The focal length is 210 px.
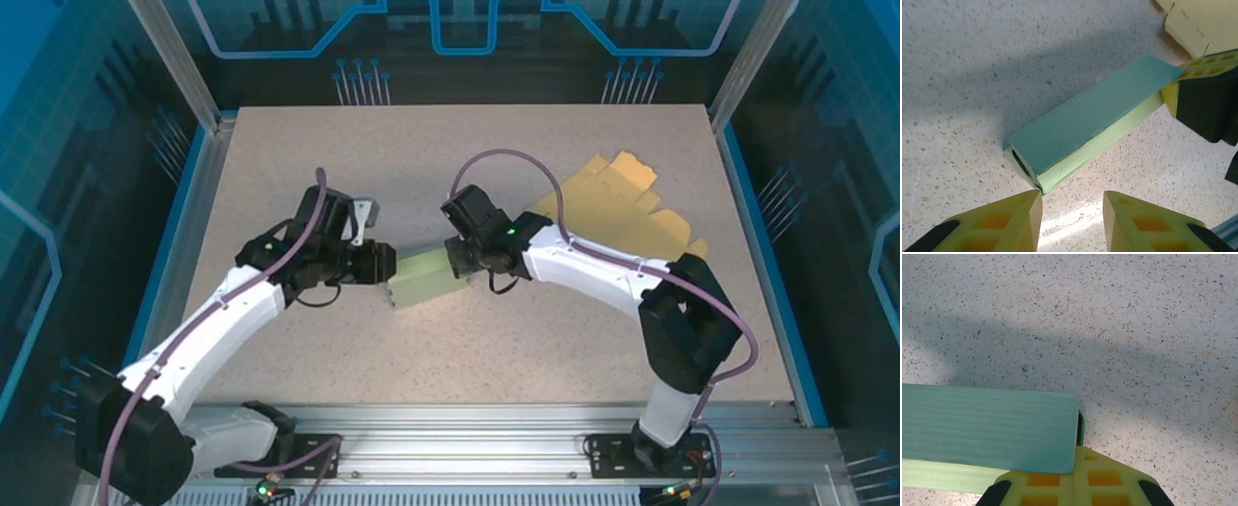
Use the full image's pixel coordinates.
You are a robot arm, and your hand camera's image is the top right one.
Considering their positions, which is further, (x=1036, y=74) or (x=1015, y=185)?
(x=1036, y=74)

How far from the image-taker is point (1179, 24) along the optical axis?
355 mm

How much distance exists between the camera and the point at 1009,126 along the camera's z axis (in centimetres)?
23.7

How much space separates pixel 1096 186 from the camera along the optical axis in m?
0.270

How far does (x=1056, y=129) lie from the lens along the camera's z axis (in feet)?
0.464

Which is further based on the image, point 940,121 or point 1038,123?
point 940,121

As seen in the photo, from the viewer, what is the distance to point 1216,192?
0.351 metres

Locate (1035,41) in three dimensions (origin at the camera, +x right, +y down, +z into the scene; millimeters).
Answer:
(-44, -106, 257)

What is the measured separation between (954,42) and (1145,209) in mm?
248

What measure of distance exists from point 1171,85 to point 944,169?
22.9 cm

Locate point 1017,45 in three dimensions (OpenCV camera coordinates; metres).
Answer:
(-0.064, -0.099, 0.249)

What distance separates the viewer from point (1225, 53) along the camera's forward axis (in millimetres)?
157

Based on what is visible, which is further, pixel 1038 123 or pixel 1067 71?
pixel 1067 71

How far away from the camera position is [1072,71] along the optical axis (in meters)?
0.272

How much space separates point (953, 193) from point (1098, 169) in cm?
17.2

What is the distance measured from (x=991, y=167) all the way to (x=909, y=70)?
0.130 meters

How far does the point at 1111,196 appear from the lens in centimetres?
8.3

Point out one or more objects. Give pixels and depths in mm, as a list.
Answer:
- paper box (1091, 123): 140 mm
